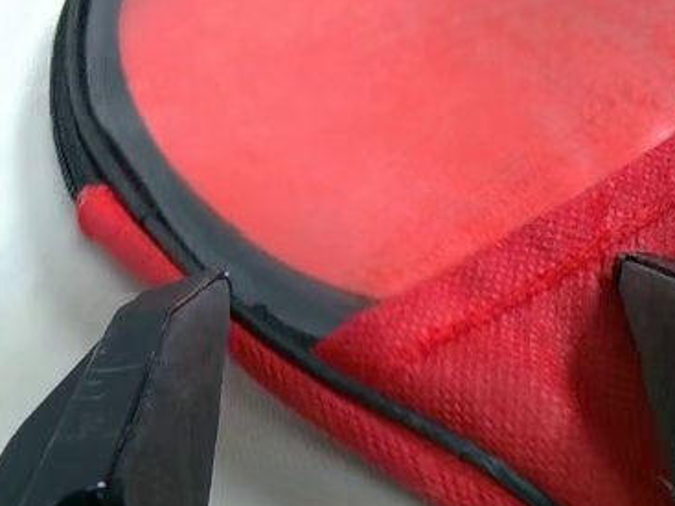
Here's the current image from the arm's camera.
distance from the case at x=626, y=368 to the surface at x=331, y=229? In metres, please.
Close to 0.050 meters.
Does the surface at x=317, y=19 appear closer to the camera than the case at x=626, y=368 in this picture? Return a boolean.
false
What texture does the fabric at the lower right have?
A woven, grid-like texture
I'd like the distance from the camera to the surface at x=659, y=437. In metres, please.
I'd say 0.090 meters.
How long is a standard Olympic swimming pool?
A standard Olympic swimming pool is 50 metres long.
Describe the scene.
A close-up shows a red fabric item with dark edging and a smooth, lighter red panel, lying on a pale surface. Dark gripper fingers reach in from the lower left and the right edge.
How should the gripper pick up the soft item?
Pinch a fold of the fabric or its raised edge gently but firmly, and lift slowly so it doesn't slip.
